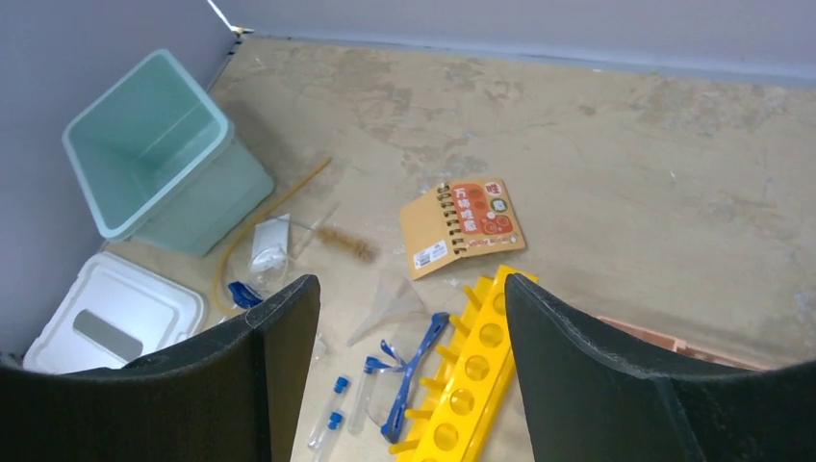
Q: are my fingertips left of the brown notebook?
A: yes
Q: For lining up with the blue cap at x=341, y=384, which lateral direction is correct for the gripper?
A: left
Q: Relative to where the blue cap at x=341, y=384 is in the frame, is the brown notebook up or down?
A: up
